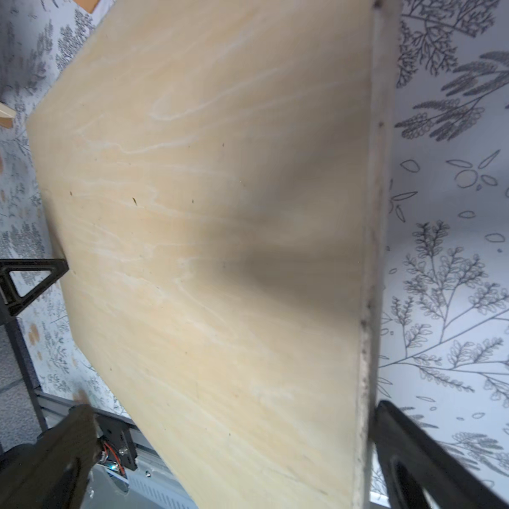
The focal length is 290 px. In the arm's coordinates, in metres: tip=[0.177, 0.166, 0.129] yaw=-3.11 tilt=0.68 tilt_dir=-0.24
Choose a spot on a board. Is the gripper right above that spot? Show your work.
Board: at (210, 128)
Where the gripper would land: (273, 373)
Gap right in the picture: about -0.036 m
Gap up in the picture: about 0.089 m
Picture right, in the arm's axes = (cos(yaw), sin(yaw)) = (cos(-3.11), sin(-3.11)) = (-1.000, -0.032)
Picture up, in the arm's axes = (-sin(yaw), cos(yaw)) = (0.032, -1.000)
Move = gap right * picture right + gap up * picture up = -0.036 * (-1.000, -0.032) + 0.089 * (0.032, -1.000) = (0.039, -0.088) m
New position = tip + move = (0.177, 0.166) + (0.039, -0.088) = (0.216, 0.078) m
Length of the move = sqrt(0.039^2 + (-0.088)^2) = 0.096 m
Lined up (within 0.02 m)? 0.096 >= 0.02, so no
